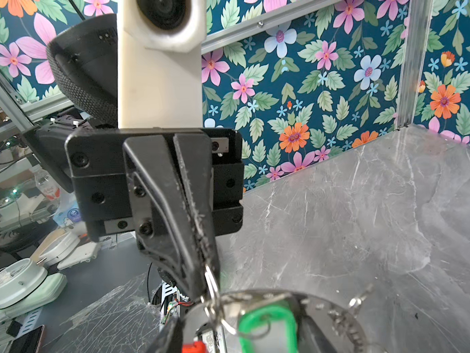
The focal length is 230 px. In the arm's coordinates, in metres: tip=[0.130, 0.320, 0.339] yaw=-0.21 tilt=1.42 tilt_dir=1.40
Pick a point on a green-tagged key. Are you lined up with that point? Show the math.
Green-tagged key: at (271, 342)
Going straight down, the gripper lands at: (236, 327)
Gap right in the picture ≈ 0.013 m
Gap up in the picture ≈ -0.008 m
Picture right, in the arm's axes = (cos(yaw), sin(yaw)) = (cos(-0.21), sin(-0.21)) = (0.978, -0.208)
Picture up, in the arm's axes = (-sin(yaw), cos(yaw)) = (0.208, 0.978)
Move = gap right × picture right + gap up × picture up = 0.013 × (0.978, -0.208) + (-0.008) × (0.208, 0.978) = (0.011, -0.011) m
Target = tip + move = (0.130, 0.320) + (0.011, -0.011) = (0.141, 0.309) m
Distance to move = √(0.011² + (-0.011)²) = 0.016 m
Lined up (within 0.02 m)? 0.016 < 0.02, so yes
